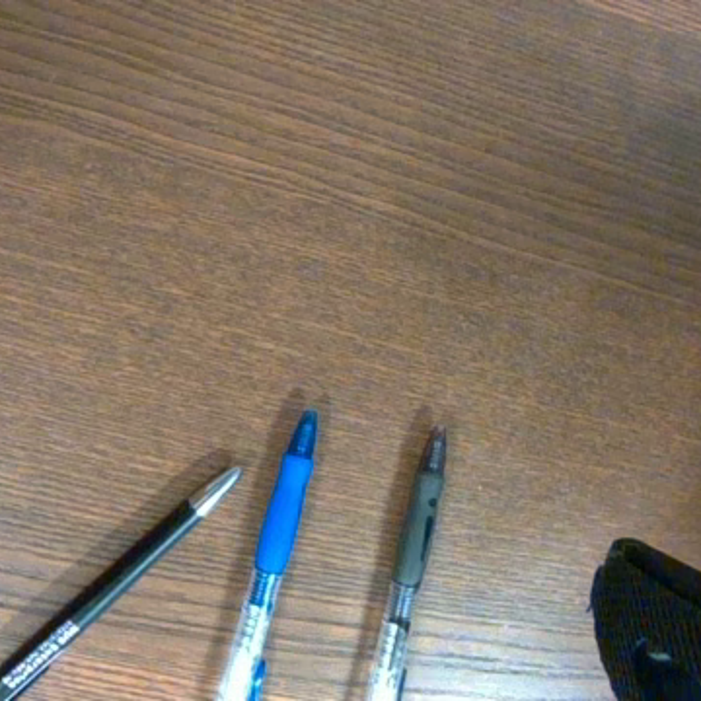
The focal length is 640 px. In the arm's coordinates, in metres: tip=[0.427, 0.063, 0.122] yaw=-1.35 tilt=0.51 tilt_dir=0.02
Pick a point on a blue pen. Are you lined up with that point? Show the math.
Blue pen: pixel (248, 668)
Going straight down, the gripper lands at: (254, 461)
Gap right in the picture ≈ 0.000 m
Gap up in the picture ≈ -0.071 m
Picture right, in the arm's axes = (cos(yaw), sin(yaw)) = (cos(-1.35), sin(-1.35)) = (0.219, -0.976)
Picture up, in the arm's axes = (-sin(yaw), cos(yaw)) = (0.976, 0.219)
Move = gap right × picture right + gap up × picture up = 0.000 × (0.219, -0.976) + (-0.071) × (0.976, 0.219) = (-0.069, -0.016) m
Target = tip + move = (0.427, 0.063) + (-0.069, -0.016) = (0.358, 0.047) m
Distance to move = √((-0.069)² + (-0.016)²) = 0.071 m
Lined up (within 0.02 m)? 0.071 ≥ 0.02, so no
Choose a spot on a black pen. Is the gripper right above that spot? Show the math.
Black pen: pixel (18, 672)
Going straight down, the gripper lands at: (254, 461)
Gap right in the picture ≈ -0.077 m
Gap up in the picture ≈ -0.068 m
Picture right, in the arm's axes = (cos(yaw), sin(yaw)) = (cos(-1.35), sin(-1.35)) = (0.219, -0.976)
Picture up, in the arm's axes = (-sin(yaw), cos(yaw)) = (0.976, 0.219)
Move = gap right × picture right + gap up × picture up = -0.077 × (0.219, -0.976) + (-0.068) × (0.976, 0.219) = (-0.083, 0.060) m
Target = tip + move = (0.427, 0.063) + (-0.083, 0.060) = (0.344, 0.123) m
Distance to move = √((-0.083)² + 0.060²) = 0.102 m
Lined up (within 0.02 m)? 0.102 ≥ 0.02, so no
